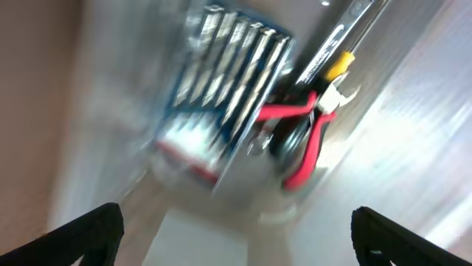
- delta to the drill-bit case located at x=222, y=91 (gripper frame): Left by 0.013 m, up by 0.015 m and forward by 0.125 m.
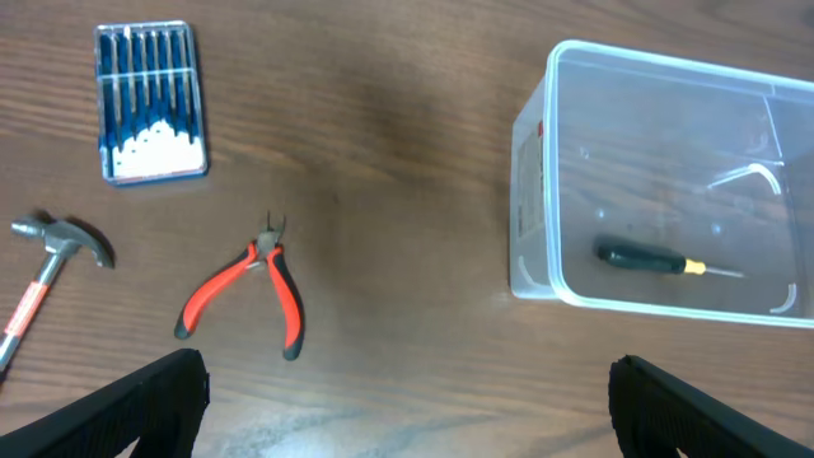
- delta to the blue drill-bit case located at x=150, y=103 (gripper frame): Left by 0.205 m, up by 0.019 m and forward by 0.263 m.
